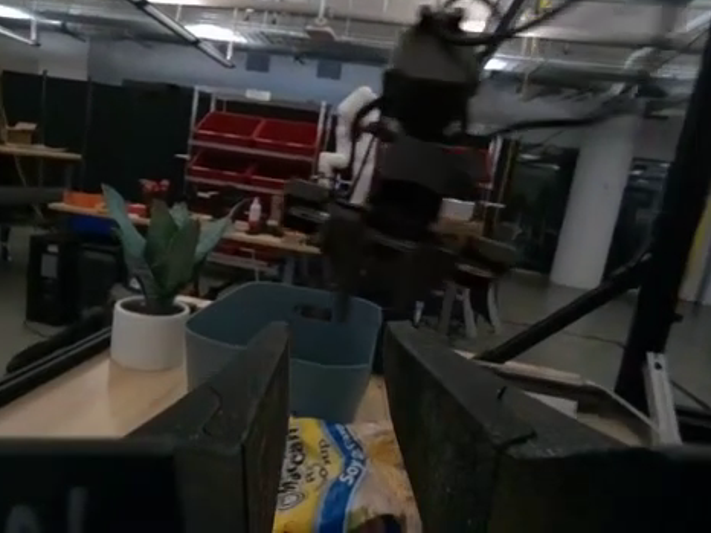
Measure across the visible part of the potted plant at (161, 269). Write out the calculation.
Real size ≈ 21.6 cm
Opposite edges: (149, 370), (170, 207)
Apparent size = √((170 − 149)² + (370 − 207)²) = 164 px
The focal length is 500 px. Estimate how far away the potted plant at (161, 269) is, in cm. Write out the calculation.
Depth = focal length × real size ÷ apparent size = 500 × 21.6 ÷ 164 = 65.9 cm
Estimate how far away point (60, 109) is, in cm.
404.8
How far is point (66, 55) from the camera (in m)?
4.877
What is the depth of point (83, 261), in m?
2.786
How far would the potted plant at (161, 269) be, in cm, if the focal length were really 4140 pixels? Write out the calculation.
Depth = focal length × real size ÷ apparent size = 4140 × 21.6 ÷ 164 = 545.3 cm
